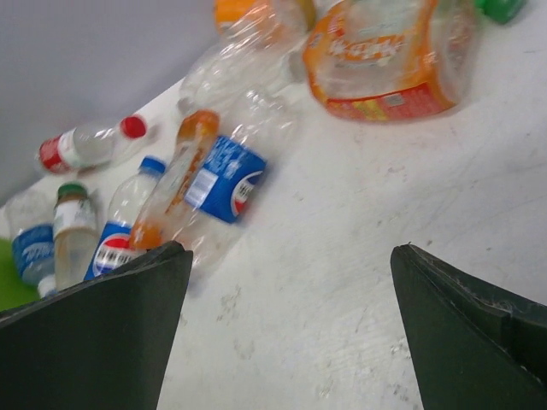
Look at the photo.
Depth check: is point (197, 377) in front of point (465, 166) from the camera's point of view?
nope
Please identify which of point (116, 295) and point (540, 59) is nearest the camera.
point (116, 295)
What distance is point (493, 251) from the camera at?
257 mm
